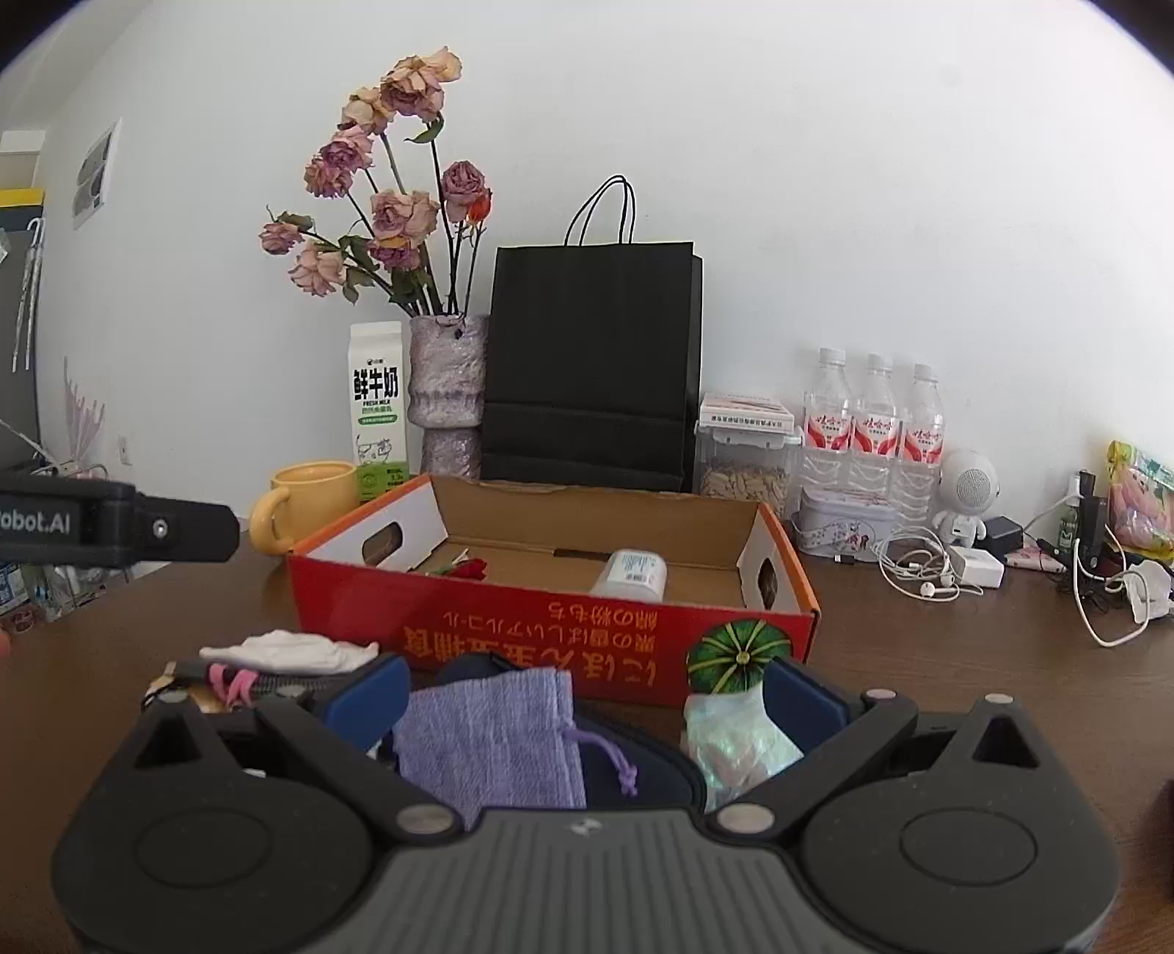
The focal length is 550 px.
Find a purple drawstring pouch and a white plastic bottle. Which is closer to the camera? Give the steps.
Purple drawstring pouch: at (492, 734), depth ~ 20.7 cm
White plastic bottle: at (632, 574), depth ~ 32.6 cm
Comparison: 20.7 < 32.6
Closer to the camera: purple drawstring pouch
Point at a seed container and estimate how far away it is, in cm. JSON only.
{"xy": [745, 456], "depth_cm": 57.3}
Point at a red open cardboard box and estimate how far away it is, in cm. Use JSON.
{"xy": [551, 639], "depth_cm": 30.5}
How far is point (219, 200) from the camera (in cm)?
86.0
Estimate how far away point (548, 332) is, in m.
0.622
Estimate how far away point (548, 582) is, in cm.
47.5
